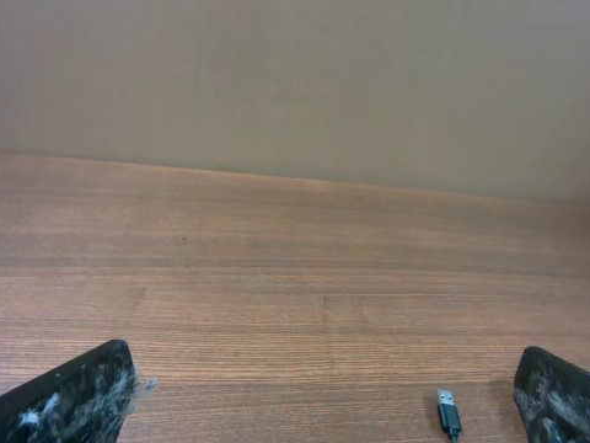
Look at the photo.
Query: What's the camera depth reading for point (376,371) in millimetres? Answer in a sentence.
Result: Point (376,371) appears at a camera distance of 314 millimetres.
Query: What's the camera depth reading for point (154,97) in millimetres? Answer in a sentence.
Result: Point (154,97) appears at a camera distance of 566 millimetres.
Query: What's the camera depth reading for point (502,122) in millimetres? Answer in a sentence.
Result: Point (502,122) appears at a camera distance of 607 millimetres.
